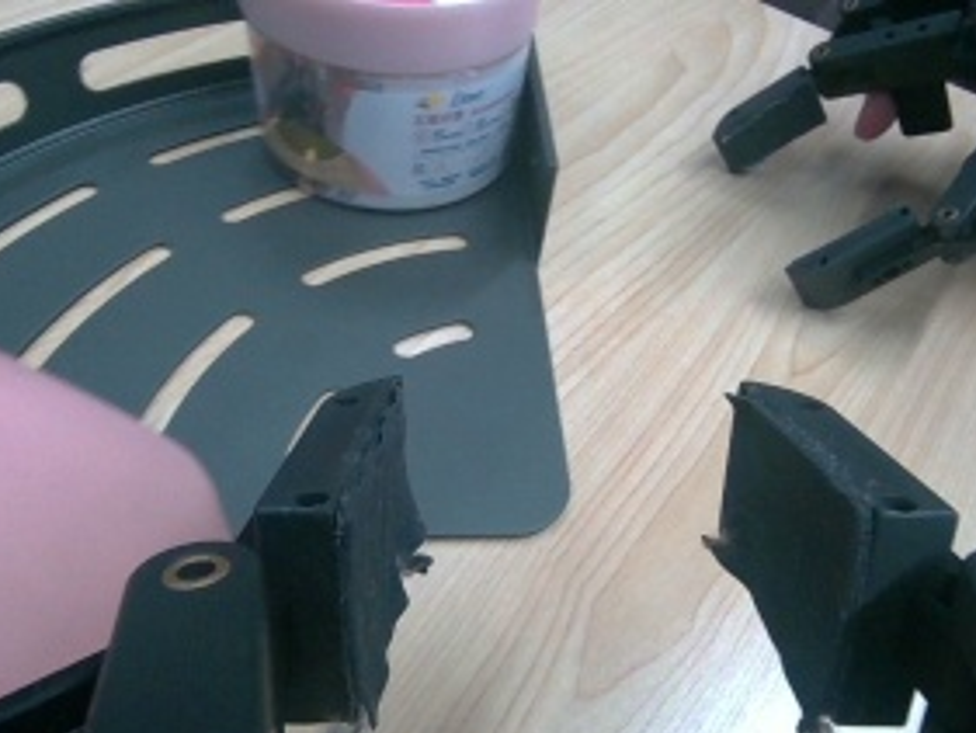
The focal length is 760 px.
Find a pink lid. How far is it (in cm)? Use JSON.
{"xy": [446, 39], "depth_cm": 21.4}
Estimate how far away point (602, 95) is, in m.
0.33
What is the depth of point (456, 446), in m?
0.21
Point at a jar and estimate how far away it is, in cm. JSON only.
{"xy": [390, 78], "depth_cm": 21.8}
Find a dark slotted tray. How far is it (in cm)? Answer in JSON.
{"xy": [276, 338], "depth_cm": 22.1}
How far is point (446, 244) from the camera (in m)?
0.26
